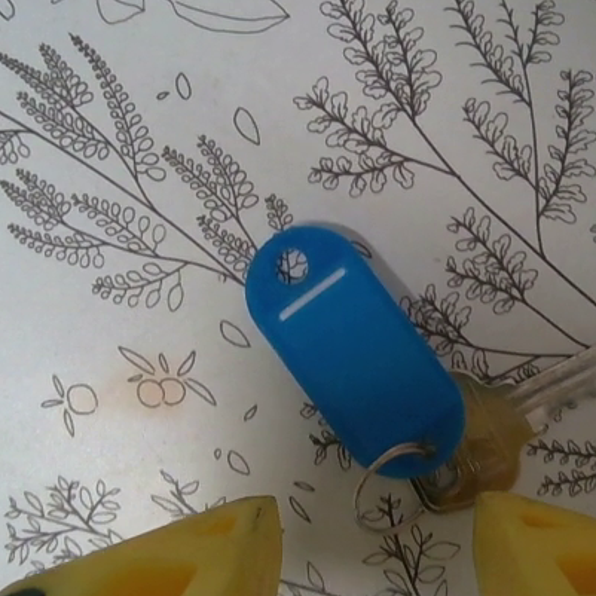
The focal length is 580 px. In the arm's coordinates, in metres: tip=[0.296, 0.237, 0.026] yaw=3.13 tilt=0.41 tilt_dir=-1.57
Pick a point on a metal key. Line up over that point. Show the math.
Metal key: at (589, 375)
Going straight down, the gripper lands at: (376, 492)
Offset right in the picture ≈ 0.039 m
Offset up in the picture ≈ 0.021 m
Picture right, in the arm's axes = (cos(yaw), sin(yaw)) = (cos(3.13), sin(3.13)) = (-1.000, 0.012)
Picture up, in the arm's axes = (-sin(yaw), cos(yaw)) = (-0.012, -1.000)
Move = offset right × picture right + offset up × picture up = 0.039 × (-1.000, 0.012) + 0.021 × (-0.012, -1.000) = (-0.039, -0.021) m
New position = tip + move = (0.296, 0.237) + (-0.039, -0.021) = (0.257, 0.216) m
Distance to move = √((-0.039)² + (-0.021)²) = 0.044 m
Lined up before the move (within 0.02 m)? 0.044 ≥ 0.02, so no
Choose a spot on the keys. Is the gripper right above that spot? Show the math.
Keys: at (354, 345)
Going straight down, the gripper lands at: (376, 492)
Offset right in the picture ≈ -0.003 m
Offset up in the picture ≈ 0.027 m
Picture right, in the arm's axes = (cos(yaw), sin(yaw)) = (cos(3.13), sin(3.13)) = (-1.000, 0.012)
Picture up, in the arm's axes = (-sin(yaw), cos(yaw)) = (-0.012, -1.000)
Move = offset right × picture right + offset up × picture up = -0.003 × (-1.000, 0.012) + 0.027 × (-0.012, -1.000) = (0.003, -0.027) m
New position = tip + move = (0.296, 0.237) + (0.003, -0.027) = (0.299, 0.210) m
Distance to move = √(0.003² + (-0.027)²) = 0.027 m
Lined up (within 0.02 m)? 0.027 ≥ 0.02, so no
